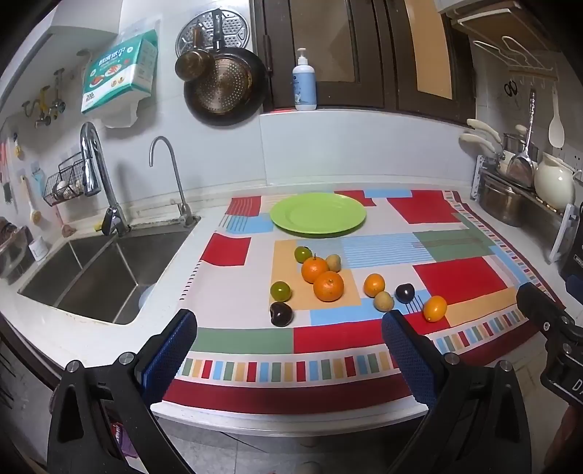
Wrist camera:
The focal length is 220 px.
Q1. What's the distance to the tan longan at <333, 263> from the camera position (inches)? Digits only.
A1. 13.1

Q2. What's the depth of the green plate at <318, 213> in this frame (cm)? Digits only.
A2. 51.6

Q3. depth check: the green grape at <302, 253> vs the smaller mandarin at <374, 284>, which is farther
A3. green grape

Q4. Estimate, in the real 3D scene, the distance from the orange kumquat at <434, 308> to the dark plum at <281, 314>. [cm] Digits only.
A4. 19.5

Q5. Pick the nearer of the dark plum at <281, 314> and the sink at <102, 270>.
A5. dark plum

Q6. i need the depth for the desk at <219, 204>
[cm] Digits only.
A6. 63.0

